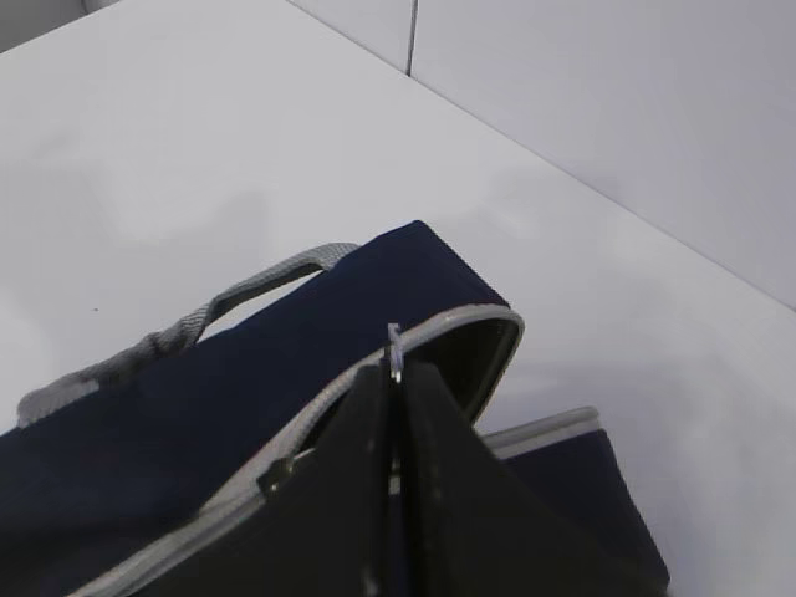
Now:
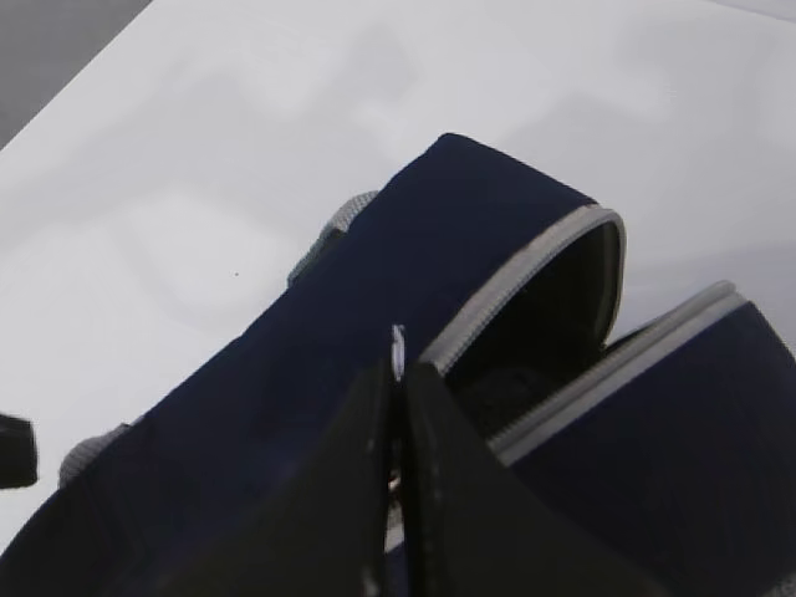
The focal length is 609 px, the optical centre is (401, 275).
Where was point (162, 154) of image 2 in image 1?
[34, 178]
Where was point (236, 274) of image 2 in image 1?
[86, 317]
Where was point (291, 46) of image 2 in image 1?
[199, 113]
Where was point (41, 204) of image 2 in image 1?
out of view
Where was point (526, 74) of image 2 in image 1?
[407, 199]
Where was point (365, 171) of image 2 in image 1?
[244, 246]
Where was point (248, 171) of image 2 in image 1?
[125, 217]
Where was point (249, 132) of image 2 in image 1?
[136, 181]
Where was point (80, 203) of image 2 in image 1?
out of view
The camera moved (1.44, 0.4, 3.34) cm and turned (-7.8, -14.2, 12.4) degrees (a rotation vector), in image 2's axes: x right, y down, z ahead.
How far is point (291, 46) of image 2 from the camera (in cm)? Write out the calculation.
In image 1: (199, 113)
Lens distortion: small
Without the rotation = (199, 113) rotated by (7.8, 14.2, -12.4) degrees = (313, 64)
Shift in x = 313 − 291 = 22 px
Pixels from centre = 313 − 401 = -88 px
Depth = (focal length × move right − pixels from centre × move ahead) ÷ shift = (609 × 1.44 − (-88) × 3.34) ÷ 22 = (876.96 − (-293.92)) ÷ 22 = 1170.88 ÷ 22 = 53.2 cm
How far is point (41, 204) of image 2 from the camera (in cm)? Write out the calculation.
In image 1: out of view, so can't triangulate
Estimated depth ≈ 52.6 cm
